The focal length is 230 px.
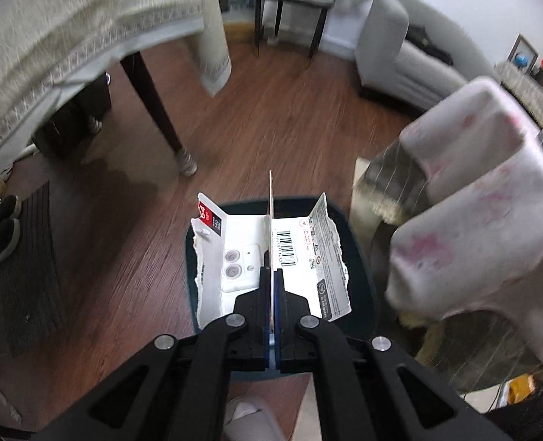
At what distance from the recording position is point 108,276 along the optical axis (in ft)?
1.59

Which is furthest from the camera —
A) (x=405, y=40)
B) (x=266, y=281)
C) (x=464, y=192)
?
(x=405, y=40)

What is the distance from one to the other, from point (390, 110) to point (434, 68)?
35.3cm

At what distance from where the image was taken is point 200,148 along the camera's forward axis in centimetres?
70.9

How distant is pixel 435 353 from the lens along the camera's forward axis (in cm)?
27.7

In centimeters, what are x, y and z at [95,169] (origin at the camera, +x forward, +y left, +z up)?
(62.7, 61.1, 17.3)

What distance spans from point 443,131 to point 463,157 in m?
0.06

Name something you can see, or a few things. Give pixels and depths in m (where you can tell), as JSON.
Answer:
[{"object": "torn white cardboard package", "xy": [235, 260], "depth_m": 0.136}, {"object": "pink-patterned cloth", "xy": [481, 207]}, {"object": "dark blue trash bin", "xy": [360, 264], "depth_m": 0.290}]

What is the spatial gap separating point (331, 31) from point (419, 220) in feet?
5.25

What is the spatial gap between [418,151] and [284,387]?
541 mm

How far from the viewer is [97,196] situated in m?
0.58

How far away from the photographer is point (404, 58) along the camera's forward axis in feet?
2.29

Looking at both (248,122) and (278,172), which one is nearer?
(278,172)

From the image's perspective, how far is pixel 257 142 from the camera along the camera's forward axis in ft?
2.46

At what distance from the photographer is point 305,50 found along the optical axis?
1230 mm

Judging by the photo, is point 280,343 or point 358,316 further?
point 358,316

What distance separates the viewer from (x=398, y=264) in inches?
10.36

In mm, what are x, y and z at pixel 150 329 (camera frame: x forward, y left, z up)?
(448, 283, -256)
